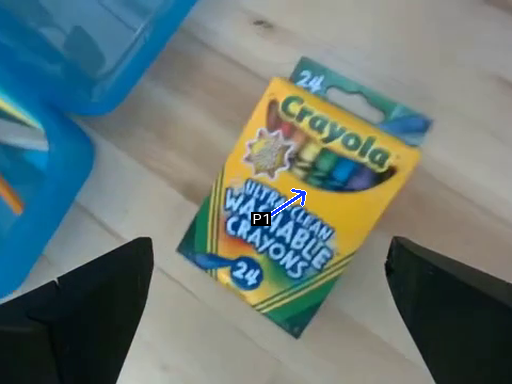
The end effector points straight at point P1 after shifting 1.8 centimeters to the right and 0.3 centimeters up.
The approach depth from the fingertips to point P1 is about 4.5 centimeters.
